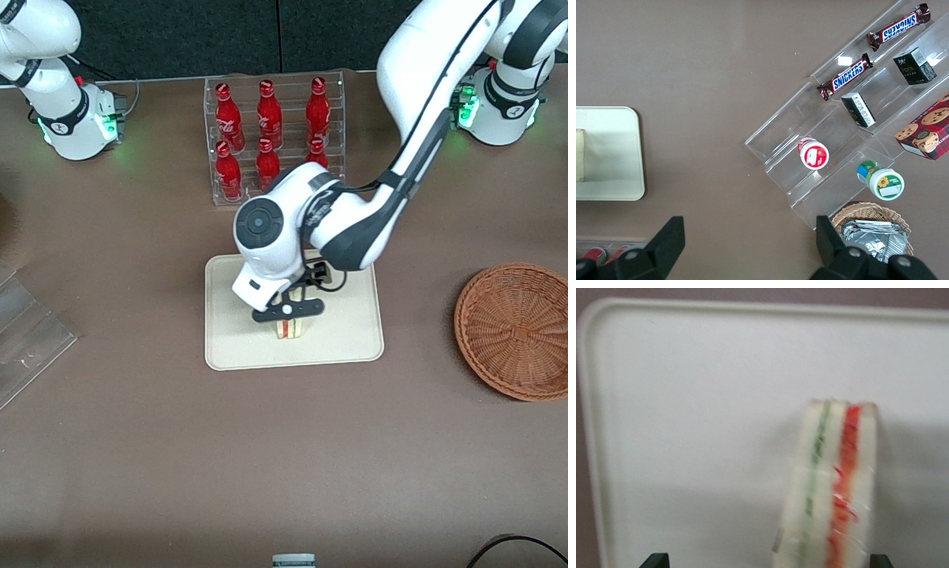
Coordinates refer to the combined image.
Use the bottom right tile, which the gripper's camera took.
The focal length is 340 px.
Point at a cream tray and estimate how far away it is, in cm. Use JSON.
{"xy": [690, 410], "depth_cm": 26.1}
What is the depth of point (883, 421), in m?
0.244
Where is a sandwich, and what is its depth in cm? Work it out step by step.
Pixel: (829, 516)
Edge pixels: (781, 515), (869, 535)
Size in the image = sqrt((869 - 781)**2 + (535 - 515)**2) = 90 px
Real size ~ 5.0 cm
Depth = focal length * real size / size in the image = 340 * 5.0 / 90 = 18.9 cm
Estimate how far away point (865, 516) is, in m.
0.186
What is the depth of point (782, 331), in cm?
23.7
